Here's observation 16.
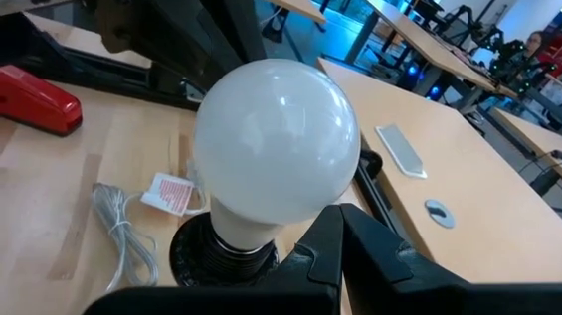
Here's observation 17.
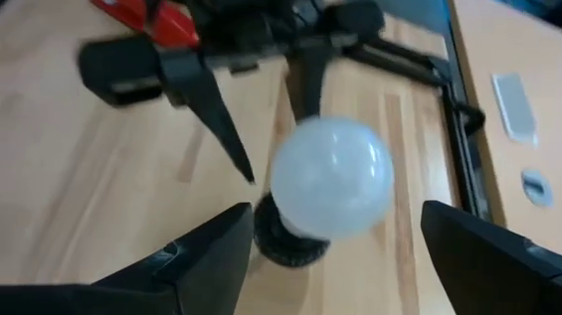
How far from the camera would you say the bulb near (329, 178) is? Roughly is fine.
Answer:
0.14 m.
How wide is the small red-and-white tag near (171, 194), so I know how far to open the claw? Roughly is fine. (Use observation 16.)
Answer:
0.05 m.
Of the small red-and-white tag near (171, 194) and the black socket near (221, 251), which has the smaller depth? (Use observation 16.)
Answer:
The black socket.
